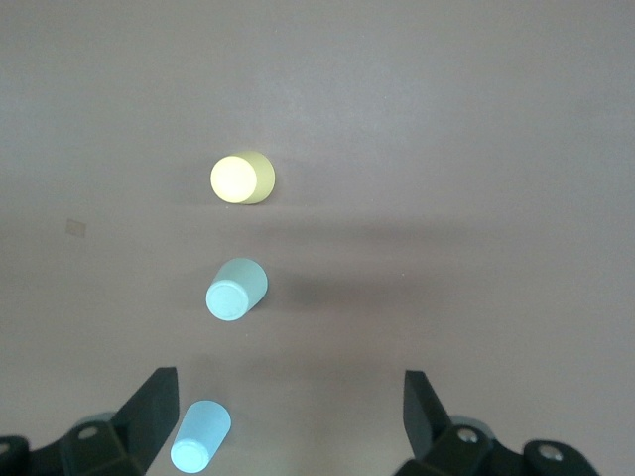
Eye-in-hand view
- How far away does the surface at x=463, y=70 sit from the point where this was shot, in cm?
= 50.4
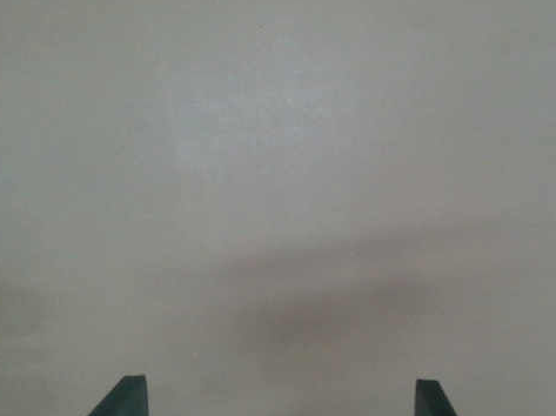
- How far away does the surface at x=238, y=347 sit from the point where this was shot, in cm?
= 62.8
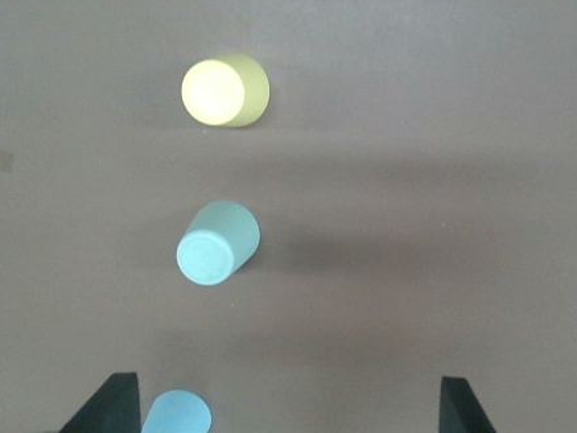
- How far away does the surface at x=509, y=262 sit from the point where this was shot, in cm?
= 54.5
